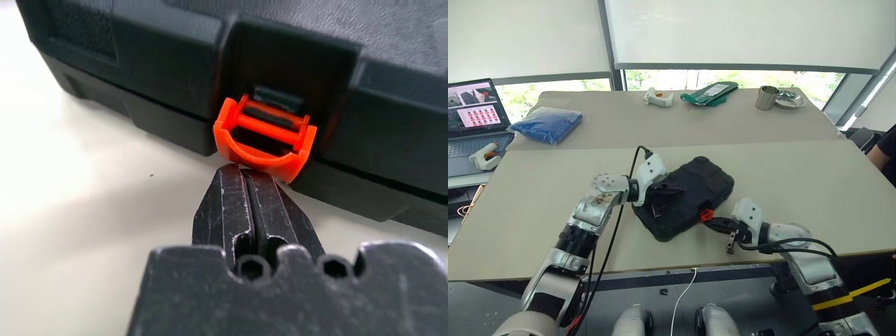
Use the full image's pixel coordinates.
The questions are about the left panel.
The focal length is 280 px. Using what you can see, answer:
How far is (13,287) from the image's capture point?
0.286ft

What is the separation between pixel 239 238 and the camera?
0.197ft

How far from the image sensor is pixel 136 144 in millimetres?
124

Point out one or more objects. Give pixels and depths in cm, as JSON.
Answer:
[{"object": "small orange latch", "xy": [266, 138], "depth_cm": 8.3}]

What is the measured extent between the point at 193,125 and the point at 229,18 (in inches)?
1.57

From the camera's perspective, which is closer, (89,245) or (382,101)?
(382,101)

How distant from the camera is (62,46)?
100 mm

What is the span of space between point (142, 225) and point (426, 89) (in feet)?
0.311

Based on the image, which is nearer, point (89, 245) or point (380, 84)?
point (380, 84)

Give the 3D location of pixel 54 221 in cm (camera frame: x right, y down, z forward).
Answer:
(-6.1, 2.0, 10.1)

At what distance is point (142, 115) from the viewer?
0.380 feet

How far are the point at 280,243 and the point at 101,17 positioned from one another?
0.268ft

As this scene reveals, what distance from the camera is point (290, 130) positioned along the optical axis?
80 millimetres

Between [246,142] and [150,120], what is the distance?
5.0 centimetres

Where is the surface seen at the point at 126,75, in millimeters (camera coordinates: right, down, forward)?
(-33, -32, 95)

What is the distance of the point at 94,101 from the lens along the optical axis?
13.6 cm

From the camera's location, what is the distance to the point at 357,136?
76mm
